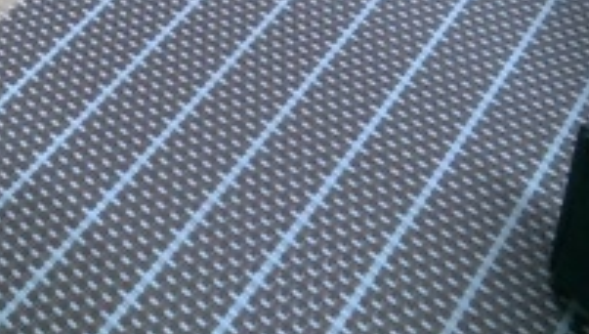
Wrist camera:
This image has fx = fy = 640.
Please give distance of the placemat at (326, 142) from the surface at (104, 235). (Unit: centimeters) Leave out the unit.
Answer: 3.9
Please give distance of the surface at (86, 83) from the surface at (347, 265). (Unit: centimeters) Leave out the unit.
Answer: 5.1
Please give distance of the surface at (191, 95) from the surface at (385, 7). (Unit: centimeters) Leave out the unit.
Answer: 4.0
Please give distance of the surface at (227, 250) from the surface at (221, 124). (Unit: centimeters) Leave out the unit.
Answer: 2.1
